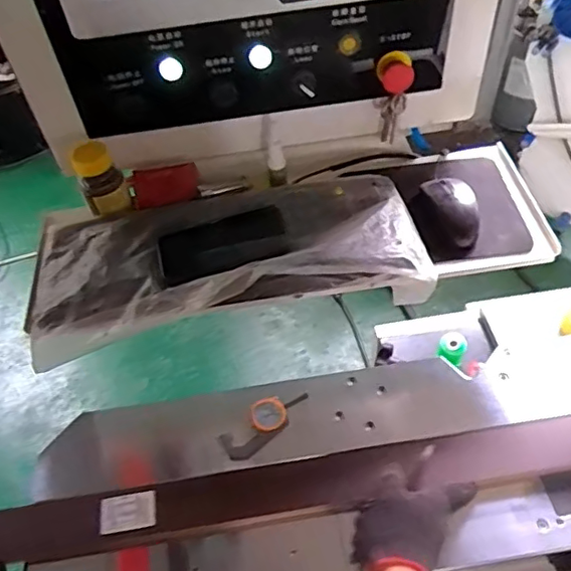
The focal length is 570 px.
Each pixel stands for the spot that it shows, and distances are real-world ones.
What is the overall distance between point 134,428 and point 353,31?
56.7 cm

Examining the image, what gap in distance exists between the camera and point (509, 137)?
6.958 ft

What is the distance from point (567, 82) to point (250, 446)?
5.209ft

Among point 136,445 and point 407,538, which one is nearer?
point 407,538

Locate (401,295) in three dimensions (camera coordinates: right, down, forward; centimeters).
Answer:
(13.8, 1.1, 68.3)

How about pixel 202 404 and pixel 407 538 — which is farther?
pixel 202 404

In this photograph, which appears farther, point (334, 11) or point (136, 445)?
point (136, 445)

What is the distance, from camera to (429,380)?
2.440ft

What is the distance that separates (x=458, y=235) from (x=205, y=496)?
43.2 centimetres

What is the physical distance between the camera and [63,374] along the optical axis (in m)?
1.812

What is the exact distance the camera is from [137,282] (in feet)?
2.153

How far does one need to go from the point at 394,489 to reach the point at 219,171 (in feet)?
1.572

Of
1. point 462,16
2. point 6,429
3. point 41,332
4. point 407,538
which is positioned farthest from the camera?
point 6,429

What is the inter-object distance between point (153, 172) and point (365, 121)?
0.296 metres

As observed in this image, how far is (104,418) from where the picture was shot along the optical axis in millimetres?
731

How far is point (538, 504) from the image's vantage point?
2.170ft

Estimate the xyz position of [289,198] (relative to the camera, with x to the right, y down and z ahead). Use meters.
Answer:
(0.004, -0.111, 0.732)

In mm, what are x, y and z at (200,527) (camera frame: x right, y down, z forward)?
(-96, 273, 648)

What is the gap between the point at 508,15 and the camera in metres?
1.954

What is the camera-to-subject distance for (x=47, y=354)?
0.643 meters

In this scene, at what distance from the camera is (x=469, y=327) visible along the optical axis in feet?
4.028

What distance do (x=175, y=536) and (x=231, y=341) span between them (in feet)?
4.109

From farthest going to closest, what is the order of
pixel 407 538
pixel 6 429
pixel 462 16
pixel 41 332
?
pixel 6 429 → pixel 462 16 → pixel 41 332 → pixel 407 538
